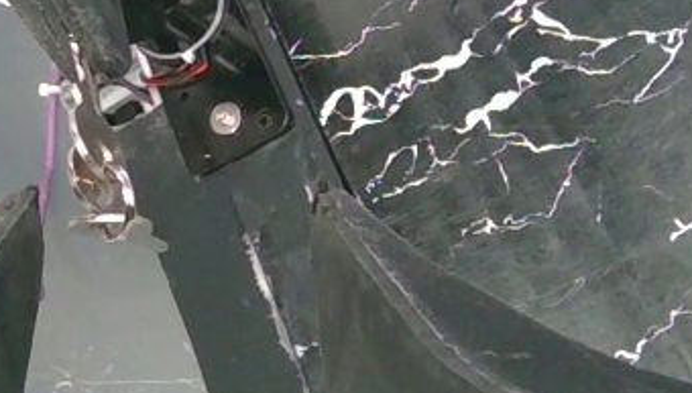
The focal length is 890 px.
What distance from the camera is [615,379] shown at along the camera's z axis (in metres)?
0.08

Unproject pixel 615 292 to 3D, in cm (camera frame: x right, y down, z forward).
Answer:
(12.0, 4.2, 44.1)

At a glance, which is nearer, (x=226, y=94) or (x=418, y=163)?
(x=418, y=163)

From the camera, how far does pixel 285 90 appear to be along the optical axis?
1.674ft

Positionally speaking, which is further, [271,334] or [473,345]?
[271,334]

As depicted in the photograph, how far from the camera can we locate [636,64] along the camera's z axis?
452 mm

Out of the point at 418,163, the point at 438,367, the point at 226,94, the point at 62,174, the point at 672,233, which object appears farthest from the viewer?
the point at 62,174

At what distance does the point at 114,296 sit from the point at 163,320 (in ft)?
0.12

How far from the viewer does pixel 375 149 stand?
0.49 m

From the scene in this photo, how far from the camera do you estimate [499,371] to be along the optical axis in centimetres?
8.0

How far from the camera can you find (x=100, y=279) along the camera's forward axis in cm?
53.2

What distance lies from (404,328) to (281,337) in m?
0.40

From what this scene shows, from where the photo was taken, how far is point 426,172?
47.7 cm

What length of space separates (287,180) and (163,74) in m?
0.11

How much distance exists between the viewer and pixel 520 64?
18.50 inches

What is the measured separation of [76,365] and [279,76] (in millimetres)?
213

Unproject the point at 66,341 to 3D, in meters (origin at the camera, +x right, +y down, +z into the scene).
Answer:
(-0.172, 0.089, 0.534)

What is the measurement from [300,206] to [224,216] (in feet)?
0.15

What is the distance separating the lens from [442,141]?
18.78 inches

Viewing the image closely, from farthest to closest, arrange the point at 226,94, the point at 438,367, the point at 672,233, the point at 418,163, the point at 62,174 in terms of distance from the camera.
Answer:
the point at 62,174
the point at 226,94
the point at 418,163
the point at 672,233
the point at 438,367

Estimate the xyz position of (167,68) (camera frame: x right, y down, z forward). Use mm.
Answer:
(-109, -78, 529)

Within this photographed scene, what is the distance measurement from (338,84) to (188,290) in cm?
14.6

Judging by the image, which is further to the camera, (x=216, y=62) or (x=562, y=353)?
(x=216, y=62)
